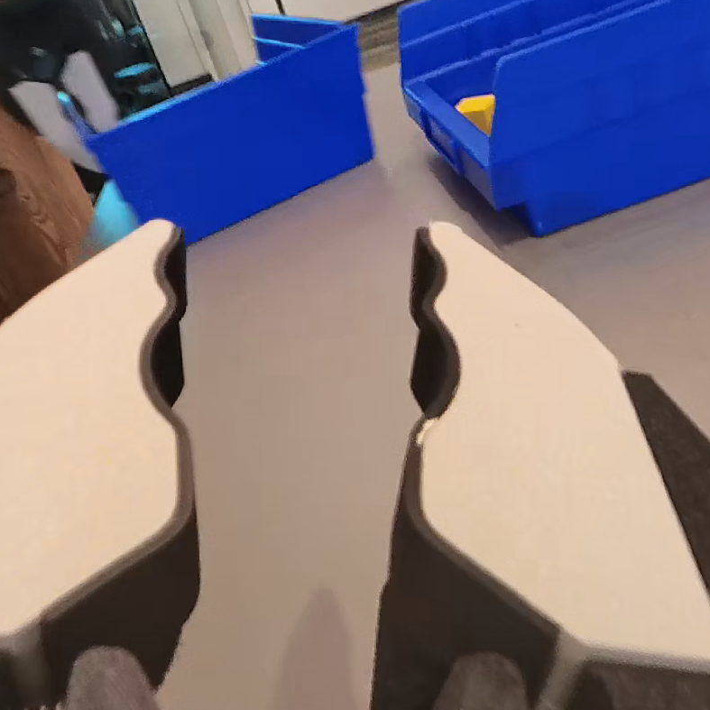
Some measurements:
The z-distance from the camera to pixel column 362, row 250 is 440 millimetres.
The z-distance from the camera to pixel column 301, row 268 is 445 millimetres.
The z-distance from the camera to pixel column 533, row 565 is 72 millimetres.
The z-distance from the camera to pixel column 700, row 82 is 351 millimetres.
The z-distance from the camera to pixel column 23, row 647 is 62 millimetres.
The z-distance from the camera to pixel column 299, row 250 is 466 millimetres.
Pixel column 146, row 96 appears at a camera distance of 2798 millimetres.
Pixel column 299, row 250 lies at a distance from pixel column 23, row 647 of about 415 millimetres.
